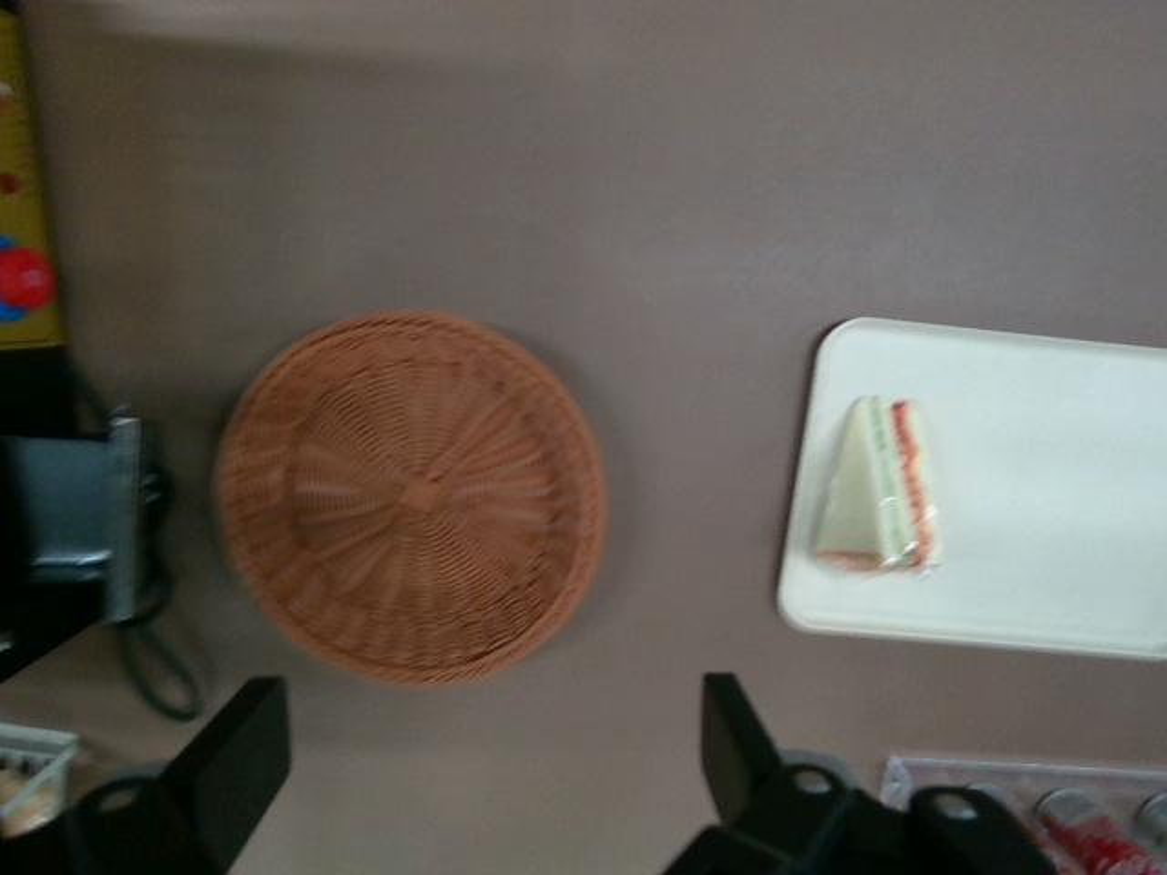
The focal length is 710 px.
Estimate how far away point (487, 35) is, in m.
0.520
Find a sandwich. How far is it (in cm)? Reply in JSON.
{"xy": [877, 491], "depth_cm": 55.7}
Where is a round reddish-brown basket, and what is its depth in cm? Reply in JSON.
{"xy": [411, 494], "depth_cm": 57.3}
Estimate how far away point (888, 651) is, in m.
0.625
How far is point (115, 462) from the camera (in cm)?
49.9
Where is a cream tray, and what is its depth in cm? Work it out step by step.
Position in the image: (1049, 474)
Edges: (969, 644), (998, 332)
Size in the image = √((998 − 969)² + (644 − 332)²) = 313 px
Real size ≈ 27.2 cm
Depth = focal length × real size / size in the image = 710 × 27.2 / 313 = 61.7 cm
